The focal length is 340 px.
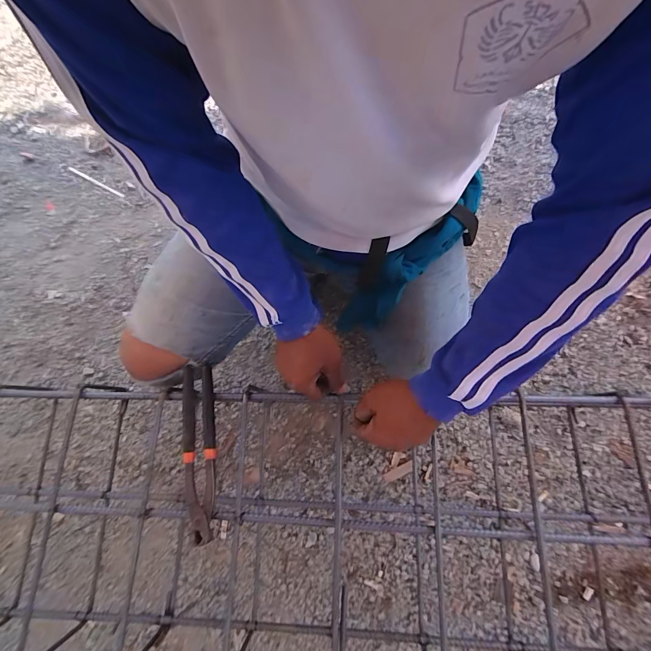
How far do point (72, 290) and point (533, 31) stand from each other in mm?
957

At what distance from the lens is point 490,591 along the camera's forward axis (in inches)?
24.79

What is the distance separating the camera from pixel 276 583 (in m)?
0.656

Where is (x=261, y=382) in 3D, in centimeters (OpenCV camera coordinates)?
(-13.8, 12.2, 73.4)

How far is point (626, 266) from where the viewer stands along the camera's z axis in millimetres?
242

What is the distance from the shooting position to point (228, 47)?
7.55 inches

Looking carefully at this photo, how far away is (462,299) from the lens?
1.745 ft

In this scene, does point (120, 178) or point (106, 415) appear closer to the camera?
point (106, 415)

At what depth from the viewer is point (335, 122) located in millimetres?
242

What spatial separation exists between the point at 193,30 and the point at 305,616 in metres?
0.844

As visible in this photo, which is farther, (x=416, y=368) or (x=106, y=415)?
(x=106, y=415)

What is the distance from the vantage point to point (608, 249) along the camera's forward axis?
24.4 centimetres

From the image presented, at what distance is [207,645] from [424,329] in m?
0.714

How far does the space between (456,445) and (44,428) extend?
882 mm

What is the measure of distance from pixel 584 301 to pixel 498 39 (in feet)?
0.639

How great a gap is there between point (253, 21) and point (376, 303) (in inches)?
14.81

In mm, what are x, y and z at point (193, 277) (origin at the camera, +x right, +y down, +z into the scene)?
(-180, -65, 461)

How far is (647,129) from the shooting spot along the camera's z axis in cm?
19.1

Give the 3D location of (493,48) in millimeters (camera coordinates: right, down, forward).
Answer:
(89, -147, 180)

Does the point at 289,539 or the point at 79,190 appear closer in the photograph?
the point at 289,539

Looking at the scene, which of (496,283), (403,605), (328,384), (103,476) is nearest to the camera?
(496,283)

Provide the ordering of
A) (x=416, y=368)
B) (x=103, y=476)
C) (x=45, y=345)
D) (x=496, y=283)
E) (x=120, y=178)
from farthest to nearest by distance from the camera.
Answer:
1. (x=120, y=178)
2. (x=45, y=345)
3. (x=103, y=476)
4. (x=416, y=368)
5. (x=496, y=283)

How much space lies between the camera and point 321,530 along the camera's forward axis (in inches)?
26.41
